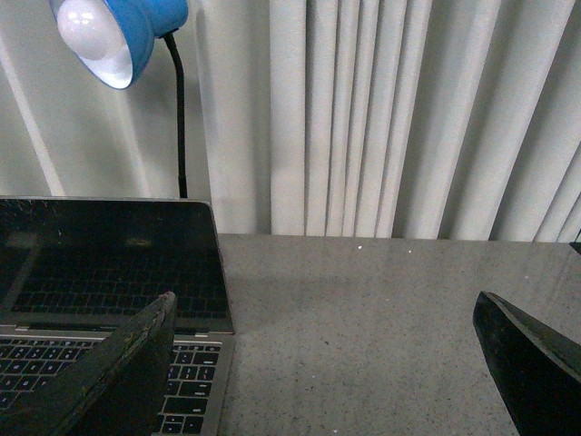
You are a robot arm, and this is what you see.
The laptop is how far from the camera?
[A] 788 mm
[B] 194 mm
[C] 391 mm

[C]

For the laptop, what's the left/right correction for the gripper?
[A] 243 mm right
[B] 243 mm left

[B]

